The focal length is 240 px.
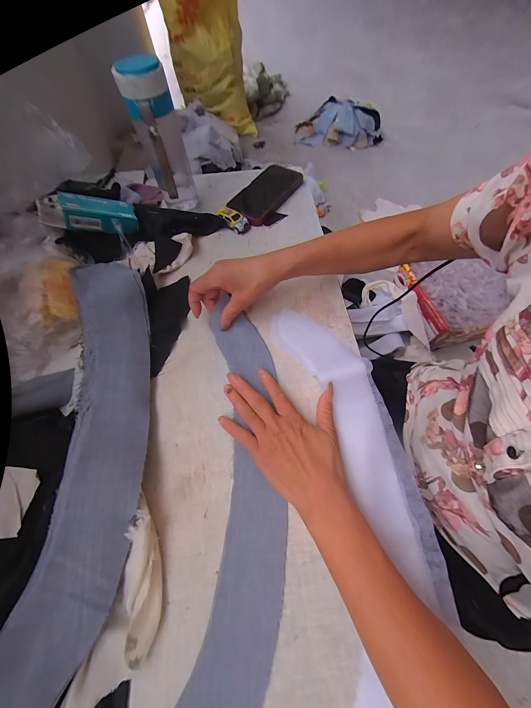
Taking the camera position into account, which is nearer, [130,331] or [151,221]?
[130,331]

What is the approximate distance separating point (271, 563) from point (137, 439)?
7.25 inches

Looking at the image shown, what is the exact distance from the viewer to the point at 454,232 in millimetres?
258

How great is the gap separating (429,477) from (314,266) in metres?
0.311

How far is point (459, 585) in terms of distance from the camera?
288 mm

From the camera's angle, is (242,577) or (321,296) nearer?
(242,577)

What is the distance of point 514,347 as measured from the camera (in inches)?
7.83

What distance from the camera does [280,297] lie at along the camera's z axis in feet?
1.197

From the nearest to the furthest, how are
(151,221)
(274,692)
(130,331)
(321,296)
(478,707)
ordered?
(478,707), (274,692), (130,331), (321,296), (151,221)

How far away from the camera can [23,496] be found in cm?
23.2

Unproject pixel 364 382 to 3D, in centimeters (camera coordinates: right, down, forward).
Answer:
(12.1, 3.4, 29.2)

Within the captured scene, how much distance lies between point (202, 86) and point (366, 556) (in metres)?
1.872

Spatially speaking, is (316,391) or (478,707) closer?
(478,707)

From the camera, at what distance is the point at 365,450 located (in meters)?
0.273

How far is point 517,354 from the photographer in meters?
0.197

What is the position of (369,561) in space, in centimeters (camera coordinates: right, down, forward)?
(8.1, 16.1, 18.5)

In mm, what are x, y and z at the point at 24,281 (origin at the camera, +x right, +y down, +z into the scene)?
(-313, -95, 311)

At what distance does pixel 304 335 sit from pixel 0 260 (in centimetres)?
40.6

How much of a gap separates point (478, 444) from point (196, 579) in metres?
0.312

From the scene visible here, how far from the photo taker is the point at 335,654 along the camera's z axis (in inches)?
8.05

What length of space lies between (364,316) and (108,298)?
67.5 centimetres

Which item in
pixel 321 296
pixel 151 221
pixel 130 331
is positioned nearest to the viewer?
pixel 130 331

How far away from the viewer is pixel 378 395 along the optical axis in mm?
297
